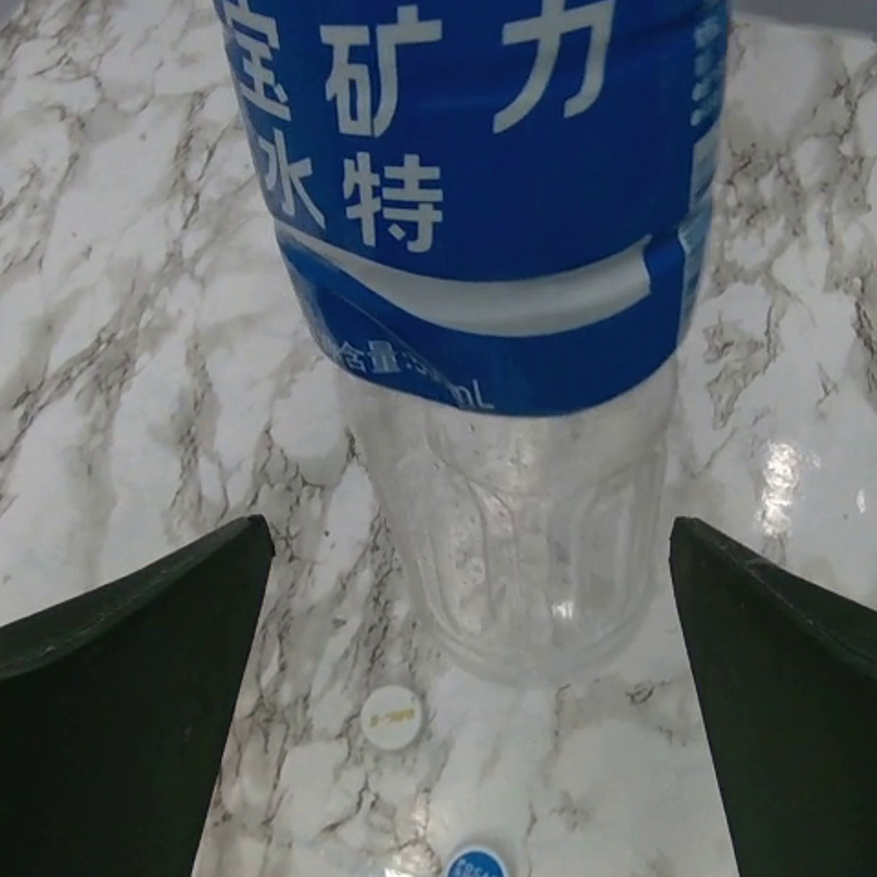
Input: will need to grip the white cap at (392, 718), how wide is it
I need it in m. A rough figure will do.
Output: About 0.03 m.
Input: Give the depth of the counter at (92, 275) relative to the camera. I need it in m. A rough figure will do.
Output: About 0.45 m.
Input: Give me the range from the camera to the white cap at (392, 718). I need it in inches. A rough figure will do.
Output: About 13 in.
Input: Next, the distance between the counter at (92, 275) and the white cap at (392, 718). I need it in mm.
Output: About 336 mm.
